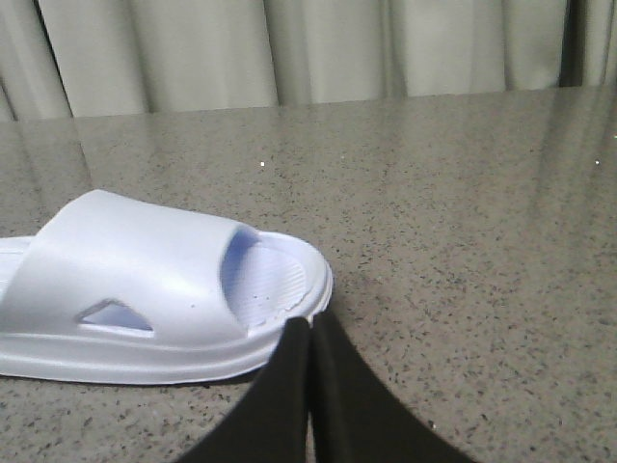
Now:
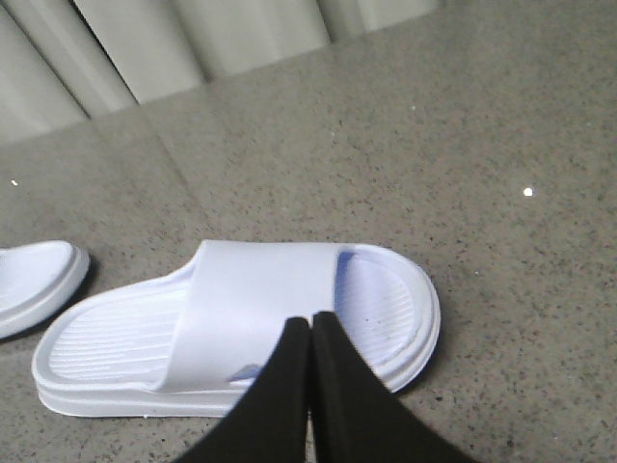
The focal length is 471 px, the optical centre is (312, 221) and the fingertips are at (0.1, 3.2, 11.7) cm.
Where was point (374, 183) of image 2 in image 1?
[292, 204]
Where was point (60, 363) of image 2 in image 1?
out of view
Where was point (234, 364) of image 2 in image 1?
[88, 295]
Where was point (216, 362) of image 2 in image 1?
[67, 288]
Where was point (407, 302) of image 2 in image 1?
[301, 280]
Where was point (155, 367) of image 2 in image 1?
out of view
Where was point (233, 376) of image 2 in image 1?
[86, 314]
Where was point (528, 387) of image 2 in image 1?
[410, 378]
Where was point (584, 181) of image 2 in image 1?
[485, 225]
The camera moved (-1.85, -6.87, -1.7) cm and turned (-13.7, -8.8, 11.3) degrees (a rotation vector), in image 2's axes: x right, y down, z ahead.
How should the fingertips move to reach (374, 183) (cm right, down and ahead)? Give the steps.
In image 1: (292, 204)
Lens distortion: small
Corrected for the turn = (292, 204) rotated by (13.7, 8.8, -11.3) degrees = (350, 85)
Disparity in y = 85 - 183 = -98 px
Pixels from centre = 85 - 221 = -136 px
Depth = (focal length * move down - pixels from centre * move ahead) / disparity = (471 * (-6.87) - (-136) * (-1.7)) / (-98) = (-3235.77 - 231.2) / (-98) = -3466.97 / (-98) = 35.4 cm
Right of the camera = (x - centre x) * depth / focal length = (374 - 312) * 35.4 / 471 = 4.7 cm
Down from the camera = (y - centre y) * depth / focal length = (183 - 221) * 35.4 / 471 = -2.9 cm
Offset = (right, down, depth) - fingertips = (4.7, -2.9, 35.4) - (0.1, 3.2, 11.7) = (4.6, -6.1, 23.7) cm
Would the fingertips close on that exact spot? no
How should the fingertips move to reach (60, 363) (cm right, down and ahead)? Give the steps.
In image 1: out of view, so can't triangulate
Depth ~ 28.5 cm
Right of the camera ~ -15.1 cm
Down from the camera ~ 8.5 cm
Offset = (right, down, depth) - fingertips = (-15.1, 8.5, 28.5) - (0.1, 3.2, 11.7) = (-15.2, 5.3, 16.8) cm
Would the fingertips close on that exact spot? no
